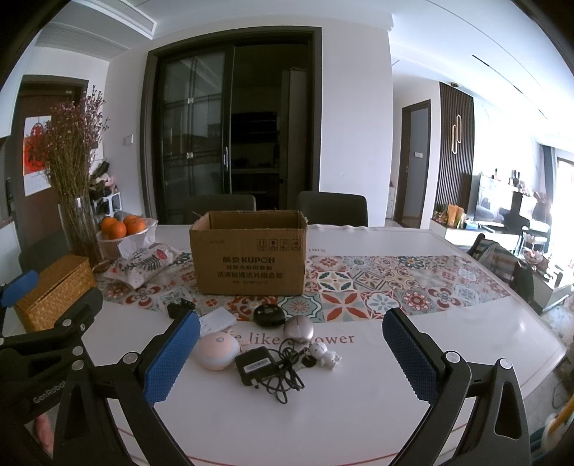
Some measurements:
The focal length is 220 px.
What's the distance from my viewpoint to the surface at (449, 379)?
=> 5.0 cm
Quick check: how far is the patterned runner near (394, 283) from the white tabletop near (358, 412)?
=> 36.7 cm
Find the distance between the white tabletop near (358, 412) and the camera.
=> 22.2 cm
What's the straight distance from the surface at (449, 379) over to the open cardboard box near (249, 251)?
=> 39.0 cm
Distance of the open cardboard box near (249, 251) from the lens?
=> 41.4 cm
Please give distance of the surface at (157, 95) from the surface at (321, 228).
=> 195.9 cm
What is the direct line distance between the surface at (455, 288) and the surface at (349, 264)?
=> 32.0 cm
